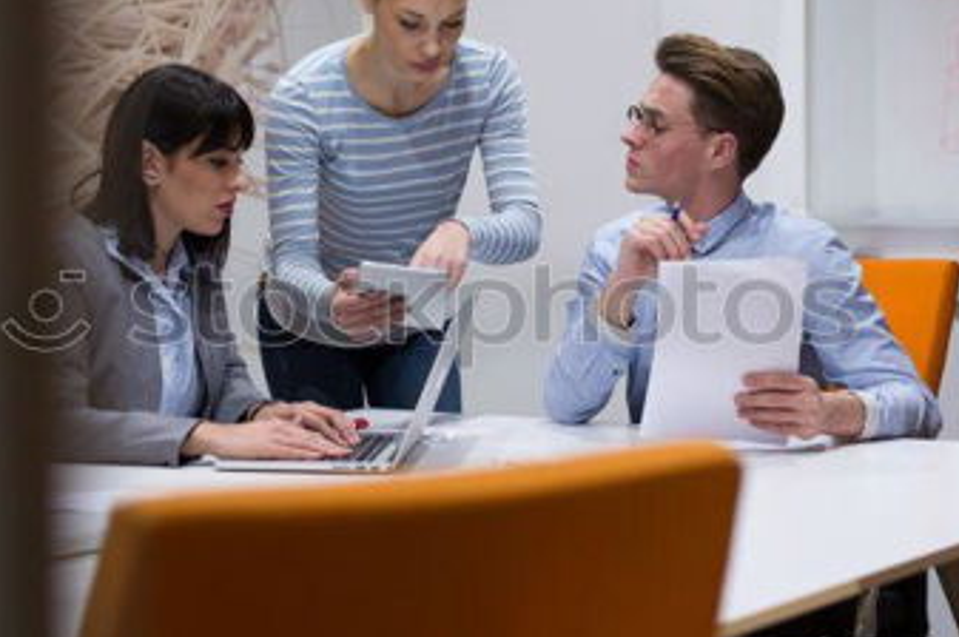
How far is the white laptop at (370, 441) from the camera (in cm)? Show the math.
Opposite edges: (217, 470), (466, 322)
Actual size ≈ 27.7 cm
Apparent size = √((466 − 217)² + (470 − 322)²) = 290 px
Focal length ≈ 1970 px
Distance from the camera = focal length × actual size / apparent size = 1970 × 27.7 / 290 = 188.2 cm
